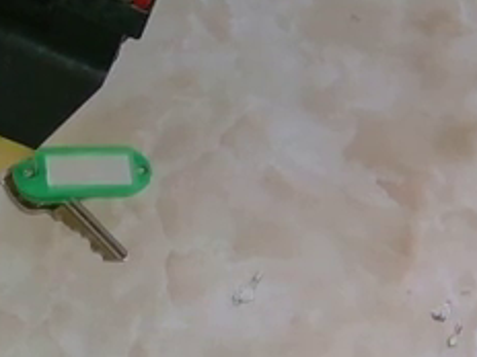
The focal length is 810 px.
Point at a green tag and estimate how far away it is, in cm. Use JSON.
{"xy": [64, 173], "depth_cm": 28.6}
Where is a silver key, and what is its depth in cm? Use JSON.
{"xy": [72, 214], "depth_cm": 28.9}
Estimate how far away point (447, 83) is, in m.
0.363
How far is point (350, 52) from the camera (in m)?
0.360
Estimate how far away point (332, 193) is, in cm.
31.8
